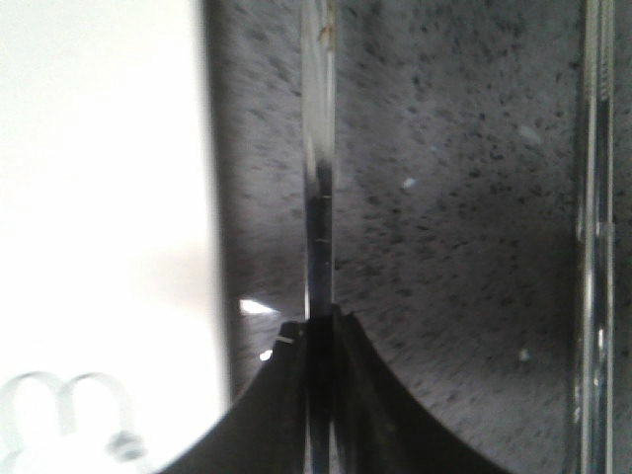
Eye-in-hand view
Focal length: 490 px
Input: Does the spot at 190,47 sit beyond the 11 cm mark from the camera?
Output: yep
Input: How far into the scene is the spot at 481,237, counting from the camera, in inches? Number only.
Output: 6
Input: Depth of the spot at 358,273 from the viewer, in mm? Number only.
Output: 157
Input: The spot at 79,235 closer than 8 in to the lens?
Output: yep
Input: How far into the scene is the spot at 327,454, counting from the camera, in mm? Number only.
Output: 104
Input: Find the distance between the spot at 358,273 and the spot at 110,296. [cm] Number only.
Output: 8
